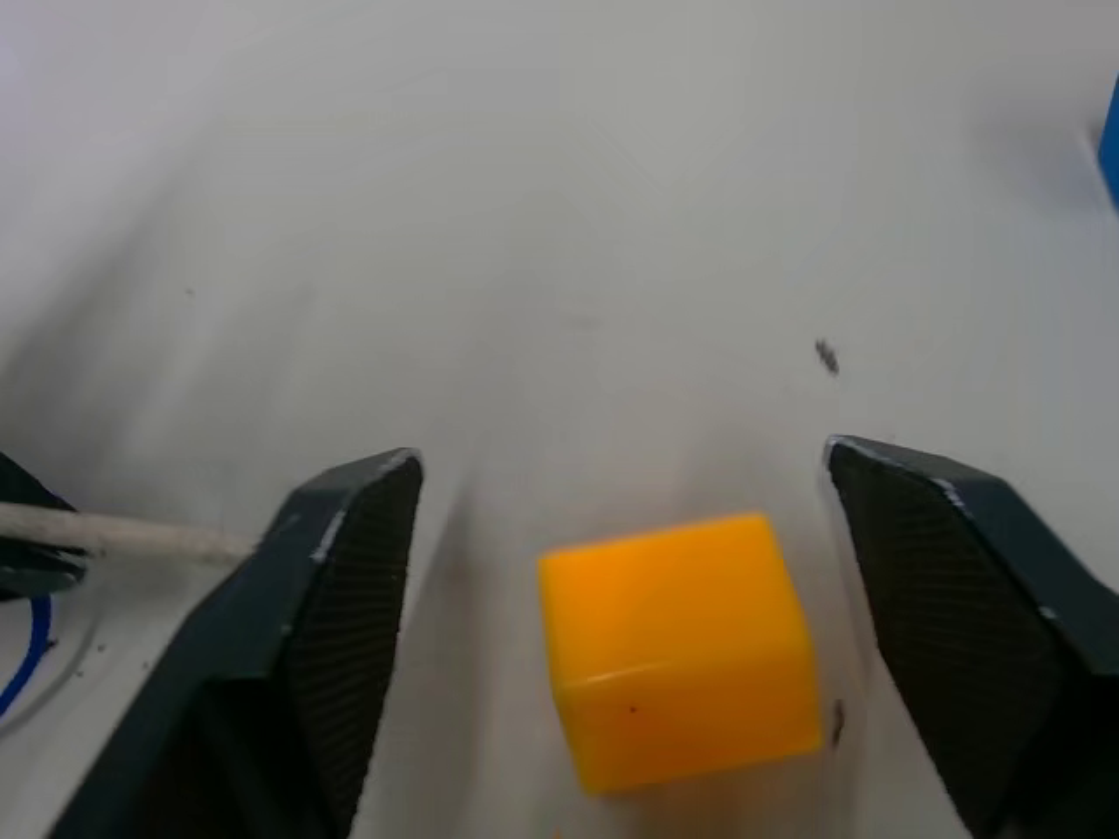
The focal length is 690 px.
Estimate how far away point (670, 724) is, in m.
0.08
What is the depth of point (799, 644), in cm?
8.0
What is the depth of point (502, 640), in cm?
10.9
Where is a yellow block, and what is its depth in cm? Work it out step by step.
Position in the image: (681, 642)
Opposite edges: (552, 680), (809, 630)
Apparent span = √((809 − 552)² + (680 − 630)²) = 262 px
Real span ≈ 3.2 cm
Distance from the camera = focal length × real span ÷ apparent span = 690 × 3.2 ÷ 262 = 8.4 cm
